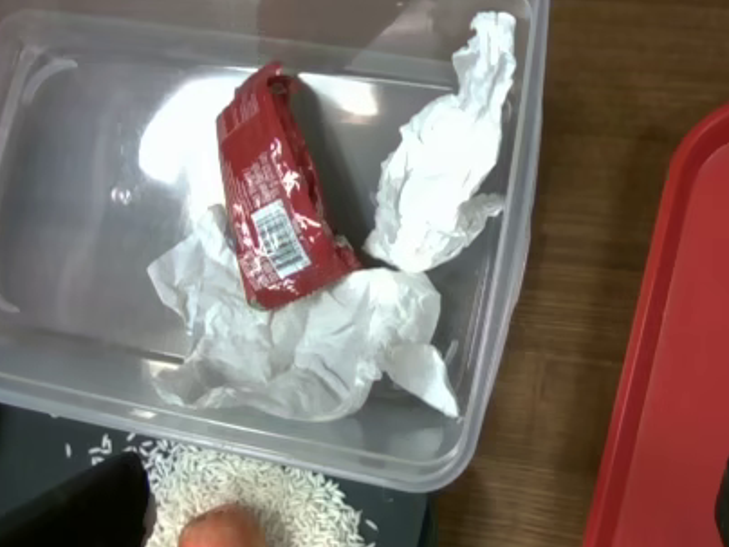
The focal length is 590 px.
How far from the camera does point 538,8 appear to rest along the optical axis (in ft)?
0.610

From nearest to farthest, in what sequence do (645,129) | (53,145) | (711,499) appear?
(711,499) → (645,129) → (53,145)

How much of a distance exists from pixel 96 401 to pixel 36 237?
0.160 meters

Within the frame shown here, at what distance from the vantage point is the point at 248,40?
0.322 m

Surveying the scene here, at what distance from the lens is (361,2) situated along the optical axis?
251mm

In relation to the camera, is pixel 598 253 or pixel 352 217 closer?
pixel 598 253

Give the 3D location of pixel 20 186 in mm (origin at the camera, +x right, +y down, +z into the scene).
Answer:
(-192, -49, 356)

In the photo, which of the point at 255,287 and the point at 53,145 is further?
the point at 53,145

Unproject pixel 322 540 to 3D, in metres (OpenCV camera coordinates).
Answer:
(-0.020, 0.128, 0.285)

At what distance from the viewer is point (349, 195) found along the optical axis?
301mm

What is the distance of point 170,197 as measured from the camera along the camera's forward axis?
1.081 feet

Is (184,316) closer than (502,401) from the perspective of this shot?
No

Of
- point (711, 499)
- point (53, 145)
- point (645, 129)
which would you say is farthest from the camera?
point (53, 145)

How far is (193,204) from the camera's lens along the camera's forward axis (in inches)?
12.79

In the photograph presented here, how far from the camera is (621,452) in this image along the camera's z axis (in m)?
0.247

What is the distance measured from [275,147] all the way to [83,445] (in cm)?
19.0

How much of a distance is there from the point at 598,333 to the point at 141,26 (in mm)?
294

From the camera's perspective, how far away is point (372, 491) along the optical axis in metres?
0.284

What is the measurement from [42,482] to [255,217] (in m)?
0.190

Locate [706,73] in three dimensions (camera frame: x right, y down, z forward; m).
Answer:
(0.168, -0.099, 0.268)

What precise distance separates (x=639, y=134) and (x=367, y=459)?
0.662ft

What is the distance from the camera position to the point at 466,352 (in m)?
0.277

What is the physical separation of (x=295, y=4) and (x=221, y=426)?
0.191 metres
